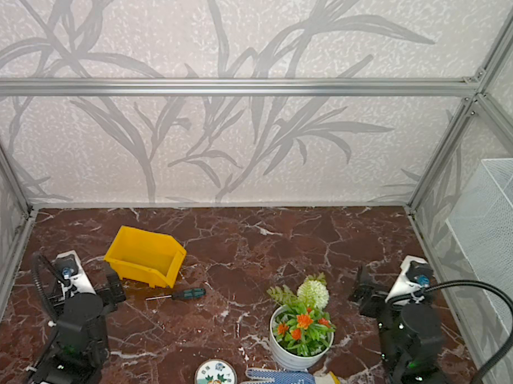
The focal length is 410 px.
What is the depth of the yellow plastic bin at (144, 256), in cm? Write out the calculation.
Edges: (137, 282), (150, 231)
Actual size ~ 14.1 cm
Size in the image = sqrt((150 - 137)**2 + (282 - 231)**2) = 53 px
Depth = focal length * actual size / size in the image = 410 * 14.1 / 53 = 109.1 cm
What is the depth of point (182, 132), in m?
1.084
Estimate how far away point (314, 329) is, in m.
0.770
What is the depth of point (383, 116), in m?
1.056
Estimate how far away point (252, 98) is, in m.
1.018
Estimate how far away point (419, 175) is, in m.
1.199
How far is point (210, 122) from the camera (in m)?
1.067
